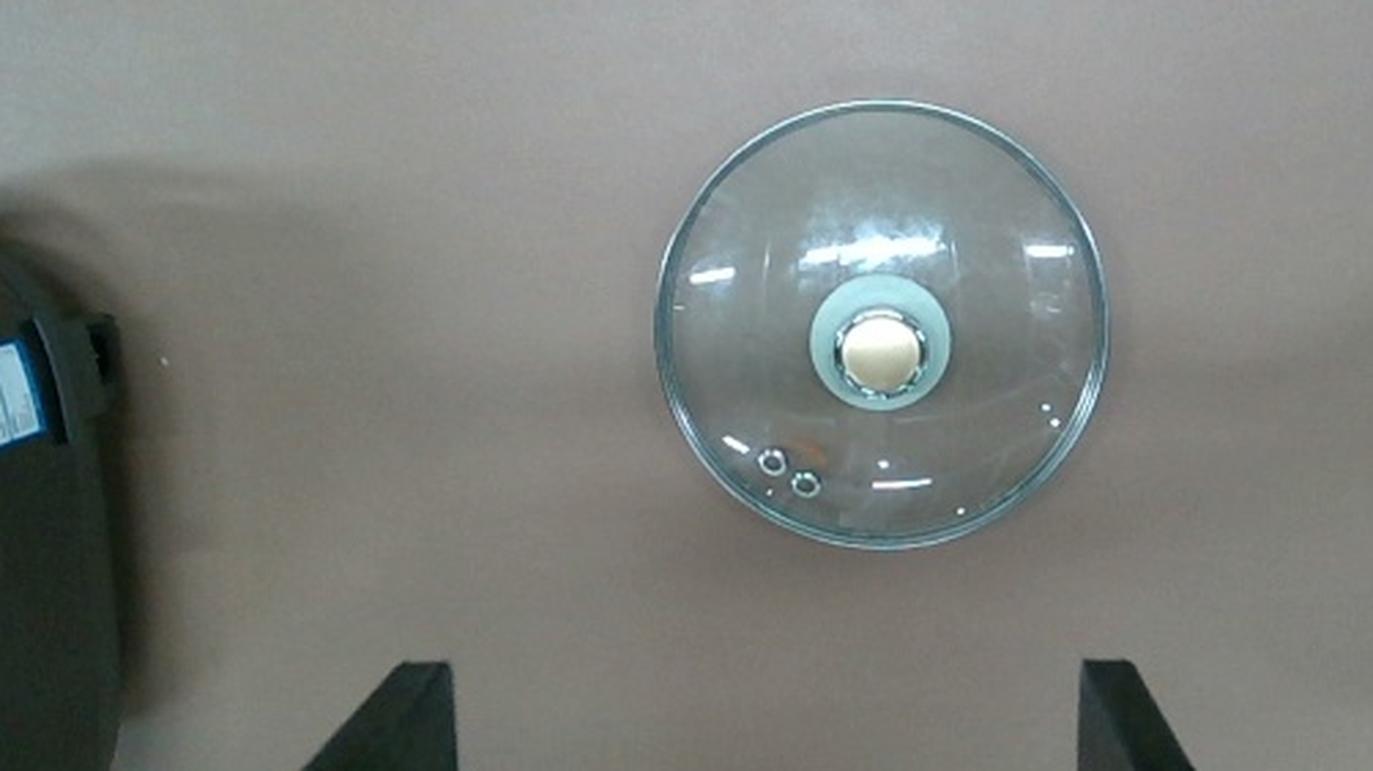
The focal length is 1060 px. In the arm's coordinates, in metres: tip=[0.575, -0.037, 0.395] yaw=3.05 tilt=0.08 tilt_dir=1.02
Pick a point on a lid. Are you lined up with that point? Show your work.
Lid: at (879, 326)
Going straight down, the gripper lands at: (843, 286)
Gap right in the picture ≈ 0.018 m
Gap up in the picture ≈ -0.019 m
Picture right, in the arm's axes = (cos(yaw), sin(yaw)) = (cos(3.05), sin(3.05)) = (-0.996, 0.091)
Picture up, in the arm's axes = (-sin(yaw), cos(yaw)) = (-0.091, -0.996)
Move = gap right · picture right + gap up · picture up = 0.018 · (-0.996, 0.091) + (-0.019) · (-0.091, -0.996) = (-0.016, 0.021) m
Goal = tip + move = (0.575, -0.037) + (-0.016, 0.021) = (0.559, -0.016) m
Distance to move = √((-0.016)² + 0.021²) = 0.026 m
Lined up (within 0.02 m)? 0.026 ≥ 0.02, so no
